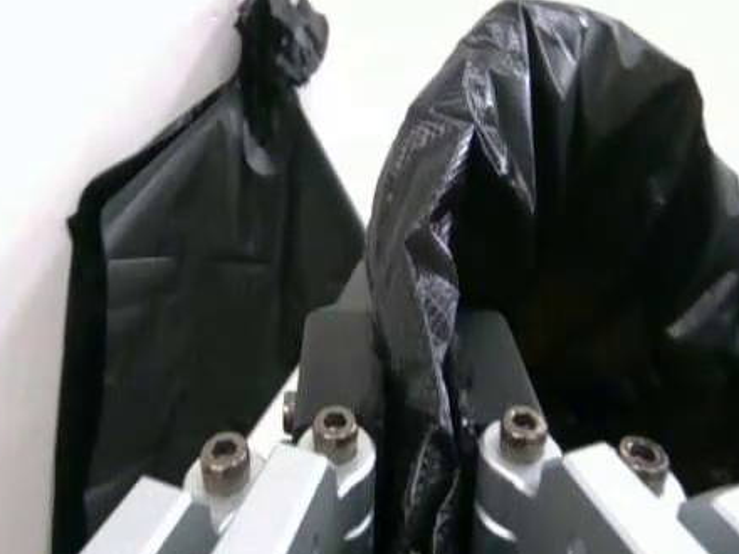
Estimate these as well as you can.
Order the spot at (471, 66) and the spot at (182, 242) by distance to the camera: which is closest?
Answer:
spot at (471, 66)
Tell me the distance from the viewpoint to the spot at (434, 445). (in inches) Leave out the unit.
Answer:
3.6
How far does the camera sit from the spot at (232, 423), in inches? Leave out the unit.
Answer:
18.8
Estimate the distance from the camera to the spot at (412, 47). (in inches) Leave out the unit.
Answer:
24.9
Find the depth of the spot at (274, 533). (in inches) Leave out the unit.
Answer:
2.7
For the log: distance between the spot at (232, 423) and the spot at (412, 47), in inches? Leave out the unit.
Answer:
14.7
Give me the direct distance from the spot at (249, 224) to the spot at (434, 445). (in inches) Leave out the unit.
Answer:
15.7
